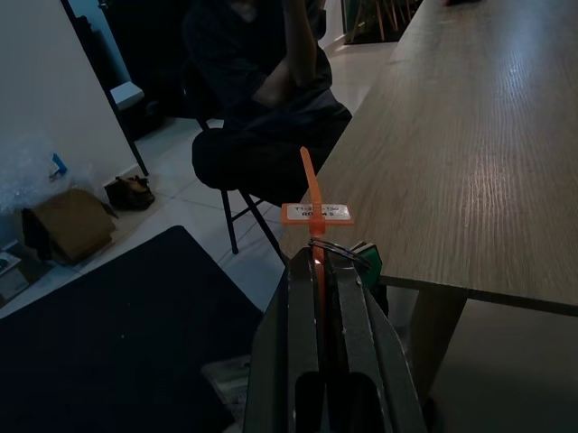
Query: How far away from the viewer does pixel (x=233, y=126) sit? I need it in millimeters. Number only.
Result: 974
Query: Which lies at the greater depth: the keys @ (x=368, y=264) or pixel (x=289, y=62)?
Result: pixel (x=289, y=62)
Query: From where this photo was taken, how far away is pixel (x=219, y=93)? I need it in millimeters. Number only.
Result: 941
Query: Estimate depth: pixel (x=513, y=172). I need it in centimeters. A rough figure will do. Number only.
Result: 30
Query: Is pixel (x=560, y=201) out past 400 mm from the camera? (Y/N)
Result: N
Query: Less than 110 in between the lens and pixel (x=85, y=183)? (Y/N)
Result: Y
